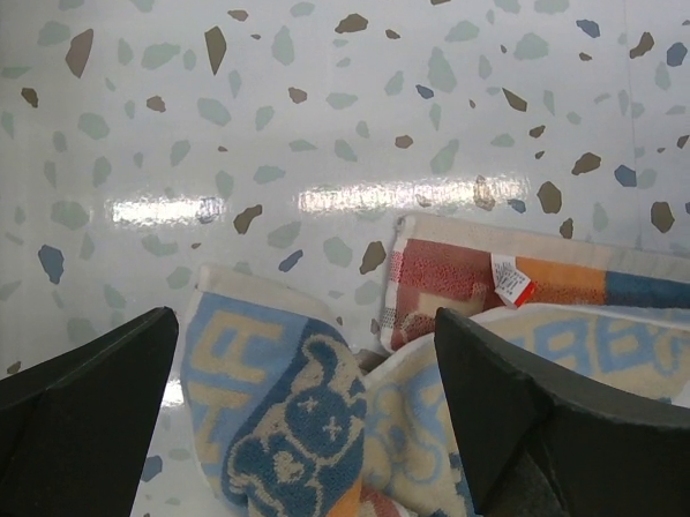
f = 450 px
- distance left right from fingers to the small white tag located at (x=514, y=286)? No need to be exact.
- Close to 11 cm to the right.
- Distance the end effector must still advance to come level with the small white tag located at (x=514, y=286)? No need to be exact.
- Around 6 cm to go.
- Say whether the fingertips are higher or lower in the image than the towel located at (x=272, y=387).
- The fingertips are higher in the image.
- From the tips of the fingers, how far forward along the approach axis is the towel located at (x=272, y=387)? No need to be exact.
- I'd say 2 cm.
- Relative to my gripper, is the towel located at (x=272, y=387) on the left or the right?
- Left, that's it.
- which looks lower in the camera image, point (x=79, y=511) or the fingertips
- Point (x=79, y=511) is lower in the camera image.
